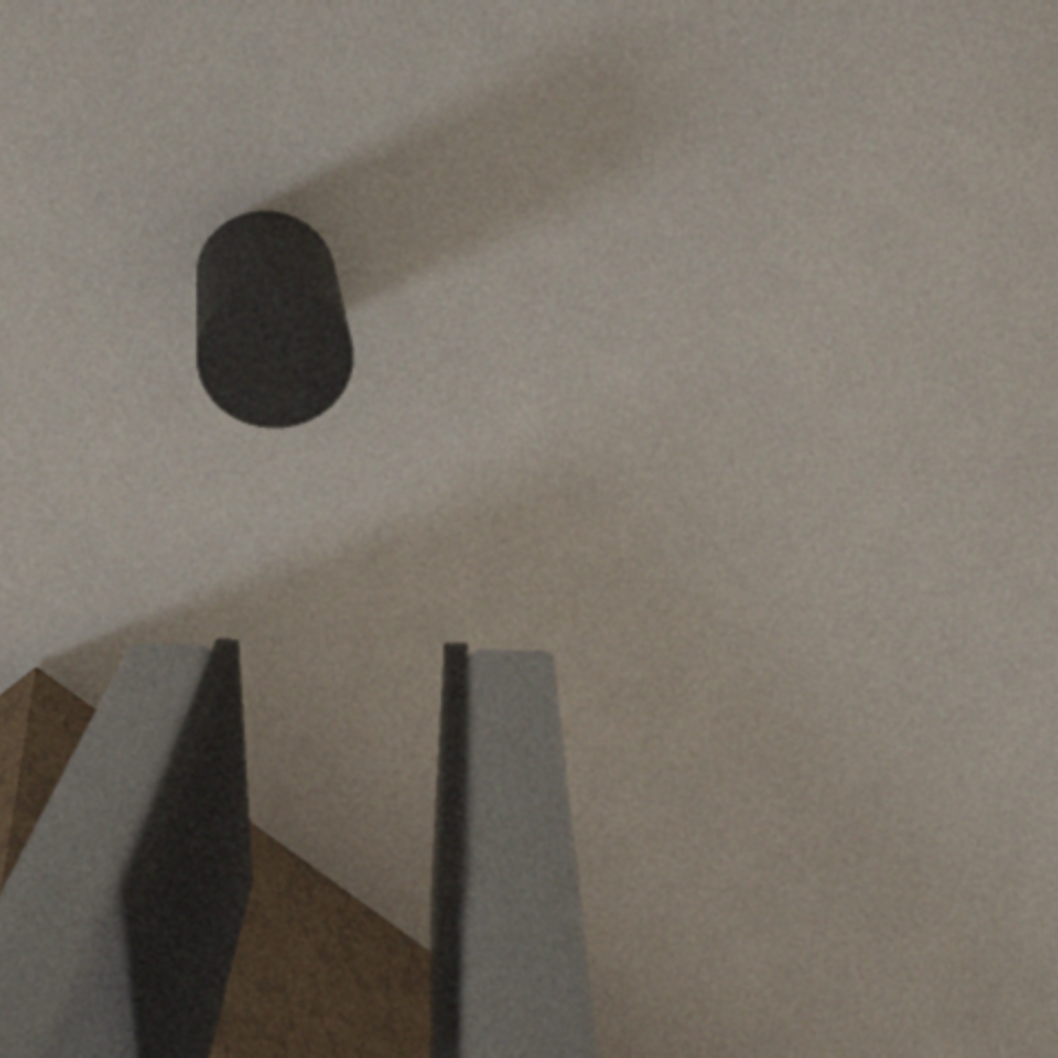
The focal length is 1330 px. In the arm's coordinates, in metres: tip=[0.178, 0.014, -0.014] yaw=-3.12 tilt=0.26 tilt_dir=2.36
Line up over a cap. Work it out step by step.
Cap: pixel (270, 320)
Going straight down, the gripper lands at: (298, 422)
Offset right in the image ≈ -0.003 m
Offset up in the image ≈ 0.023 m
Image right, in the arm's axes = (cos(yaw), sin(yaw)) = (cos(-3.12), sin(-3.12)) = (-1.000, -0.022)
Image up, in the arm's axes = (-sin(yaw), cos(yaw)) = (0.022, -1.000)
Move = offset right × image right + offset up × image up = -0.003 × (-1.000, -0.022) + 0.023 × (0.022, -1.000) = (0.004, -0.023) m
New position = tip + move = (0.178, 0.014) + (0.004, -0.023) = (0.182, -0.009) m
Length of the move = √(0.004² + (-0.023)²) = 0.023 m
Lined up before moving (within 0.02 m)? 0.023 ≥ 0.02, so no
